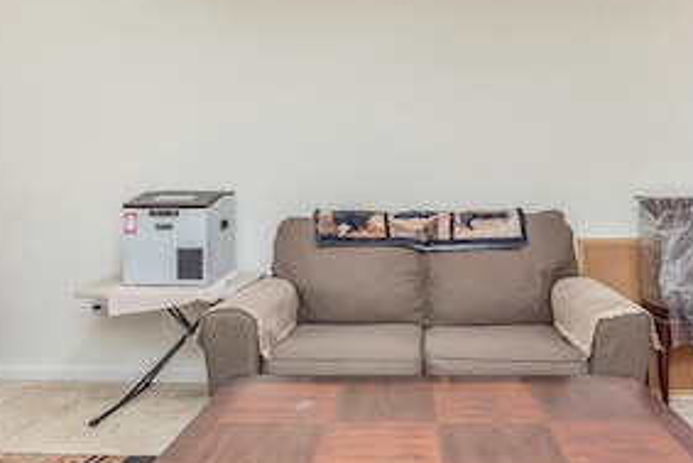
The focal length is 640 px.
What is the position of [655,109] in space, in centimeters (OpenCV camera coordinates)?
(165, -65, 322)

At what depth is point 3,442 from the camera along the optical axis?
2894mm

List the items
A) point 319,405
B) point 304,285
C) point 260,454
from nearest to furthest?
point 260,454 < point 319,405 < point 304,285

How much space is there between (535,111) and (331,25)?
1184 millimetres

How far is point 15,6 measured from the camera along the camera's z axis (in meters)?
3.65

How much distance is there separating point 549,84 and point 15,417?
10.0ft

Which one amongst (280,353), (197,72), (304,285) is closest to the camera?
(280,353)

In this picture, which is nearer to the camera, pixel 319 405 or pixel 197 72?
pixel 319 405

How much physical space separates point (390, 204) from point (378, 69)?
728 mm

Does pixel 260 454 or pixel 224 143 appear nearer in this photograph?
pixel 260 454

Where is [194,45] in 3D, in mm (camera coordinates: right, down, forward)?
(-800, -1017, 3526)

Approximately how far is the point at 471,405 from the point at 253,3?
2.57m

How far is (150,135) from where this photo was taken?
3.61m

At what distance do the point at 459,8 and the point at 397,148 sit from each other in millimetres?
813

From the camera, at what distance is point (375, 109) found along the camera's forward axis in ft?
11.2

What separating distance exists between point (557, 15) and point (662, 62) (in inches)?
24.0

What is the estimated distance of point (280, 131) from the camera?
3502mm

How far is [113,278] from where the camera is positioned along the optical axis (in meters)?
3.42

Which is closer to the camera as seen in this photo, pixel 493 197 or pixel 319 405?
pixel 319 405

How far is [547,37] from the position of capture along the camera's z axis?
327cm

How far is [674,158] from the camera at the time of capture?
323 cm

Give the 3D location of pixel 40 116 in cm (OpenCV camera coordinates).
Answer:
(-165, -64, 368)

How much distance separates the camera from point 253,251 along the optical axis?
3577 millimetres
